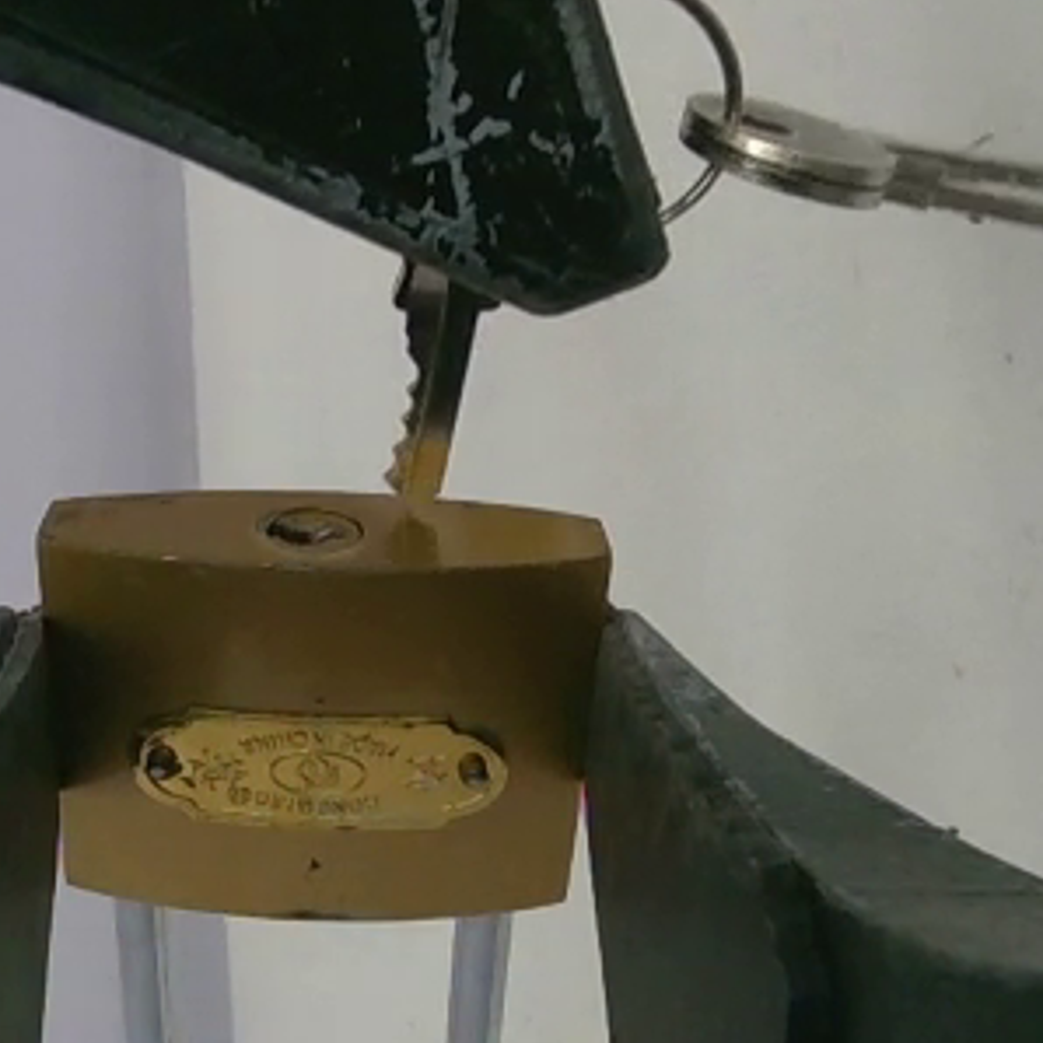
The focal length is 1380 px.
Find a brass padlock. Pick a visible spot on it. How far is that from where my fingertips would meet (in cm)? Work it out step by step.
Where the fingertips would meet: at (338, 642), depth ~ 14.9 cm
Brass padlock: at (323, 698), depth ~ 13.4 cm
Forward = object depth - fingertip depth = 13.4 - 14.9 = -1.5 cm
Right of the fingertips ~ -0.1 cm
Down from the fingertips ~ 0.4 cm
Straight-line distance = sqrt(forward**2 + right**2 + down**2) = sqrt((-1.5)**2 + (-0.1)**2 + 0.4**2) = 1.6 cm
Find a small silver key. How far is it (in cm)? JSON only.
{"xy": [1002, 197], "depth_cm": 32.4}
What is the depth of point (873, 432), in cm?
35.7
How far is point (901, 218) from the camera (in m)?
0.349
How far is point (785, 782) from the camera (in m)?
0.095
